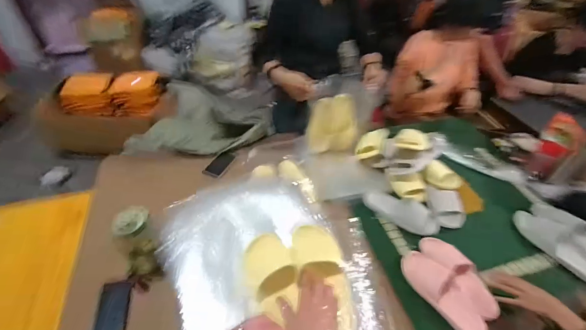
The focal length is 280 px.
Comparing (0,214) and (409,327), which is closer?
(409,327)

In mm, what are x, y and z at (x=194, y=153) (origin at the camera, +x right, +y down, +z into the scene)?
(-434, -53, 1236)

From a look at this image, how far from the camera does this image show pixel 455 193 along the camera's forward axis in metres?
1.068

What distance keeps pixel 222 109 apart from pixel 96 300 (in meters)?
0.896

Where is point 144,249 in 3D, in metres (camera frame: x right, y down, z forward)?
(-0.442, 0.251, 0.841)

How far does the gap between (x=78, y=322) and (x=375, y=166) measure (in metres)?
1.112

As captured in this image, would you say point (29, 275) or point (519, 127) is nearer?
point (29, 275)

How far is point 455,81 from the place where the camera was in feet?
5.121

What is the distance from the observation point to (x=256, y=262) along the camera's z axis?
0.587 m

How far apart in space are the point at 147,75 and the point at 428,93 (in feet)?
6.815

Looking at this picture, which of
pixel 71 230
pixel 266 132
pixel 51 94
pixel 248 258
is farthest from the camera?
pixel 51 94

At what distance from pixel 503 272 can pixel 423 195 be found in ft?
1.125

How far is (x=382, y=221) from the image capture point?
1.019 metres

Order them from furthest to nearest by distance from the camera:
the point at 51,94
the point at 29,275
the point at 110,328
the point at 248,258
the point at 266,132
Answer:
1. the point at 51,94
2. the point at 266,132
3. the point at 29,275
4. the point at 110,328
5. the point at 248,258

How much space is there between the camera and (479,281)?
33.43 inches

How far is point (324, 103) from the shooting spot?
1.139 metres

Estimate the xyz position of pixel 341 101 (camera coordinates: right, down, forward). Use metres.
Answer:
(0.197, -0.256, 1.136)

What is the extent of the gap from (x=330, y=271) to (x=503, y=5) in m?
1.782

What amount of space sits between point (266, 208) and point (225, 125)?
787 mm

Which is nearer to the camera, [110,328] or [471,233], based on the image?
[110,328]

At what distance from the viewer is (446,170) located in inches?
44.90

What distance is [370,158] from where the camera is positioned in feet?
3.914

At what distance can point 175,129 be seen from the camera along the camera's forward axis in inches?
49.55
